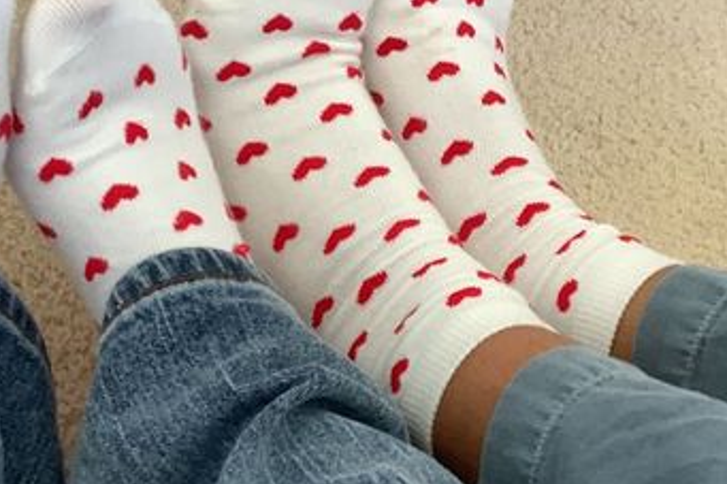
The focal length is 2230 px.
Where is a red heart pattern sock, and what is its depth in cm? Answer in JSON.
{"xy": [333, 165], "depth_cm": 100.3}
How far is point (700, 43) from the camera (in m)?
1.142
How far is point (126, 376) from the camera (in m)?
0.798
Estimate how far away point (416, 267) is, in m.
0.934
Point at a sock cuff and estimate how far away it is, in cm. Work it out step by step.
Location: (450, 355)
Opposite edges: (404, 416), (506, 293)
Apparent size = sqrt((506 - 404)**2 + (416 - 293)**2) = 160 px
Actual size ~ 6.3 cm
Distance from the camera = focal length * actual size / apparent size = 2230 * 6.3 / 160 = 87.8 cm
